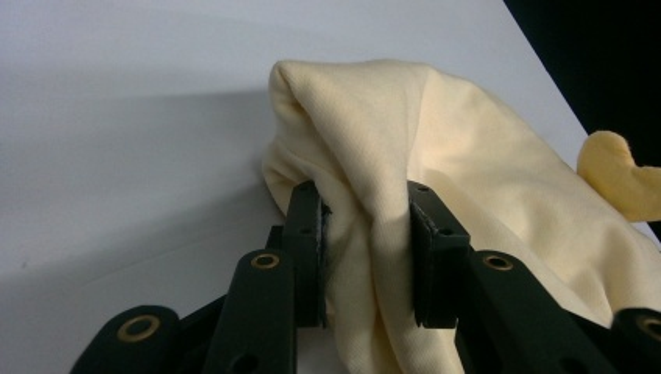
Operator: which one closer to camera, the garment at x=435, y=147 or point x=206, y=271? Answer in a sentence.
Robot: Between the garment at x=435, y=147 and point x=206, y=271, the one more in the foreground is point x=206, y=271.
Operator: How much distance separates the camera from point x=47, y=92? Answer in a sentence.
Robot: In this image, the depth of point x=47, y=92 is roughly 9.5 cm.
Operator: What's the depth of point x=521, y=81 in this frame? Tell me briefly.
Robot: Point x=521, y=81 has a depth from the camera of 35.3 cm.
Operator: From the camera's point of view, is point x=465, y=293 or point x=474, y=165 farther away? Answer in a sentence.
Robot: Between point x=474, y=165 and point x=465, y=293, the greater distance from the camera belongs to point x=474, y=165.
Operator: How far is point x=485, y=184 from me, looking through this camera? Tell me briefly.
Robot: The distance between the lens and point x=485, y=184 is 15.1 cm.
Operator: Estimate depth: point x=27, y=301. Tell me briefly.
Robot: The depth at point x=27, y=301 is 7.6 cm.
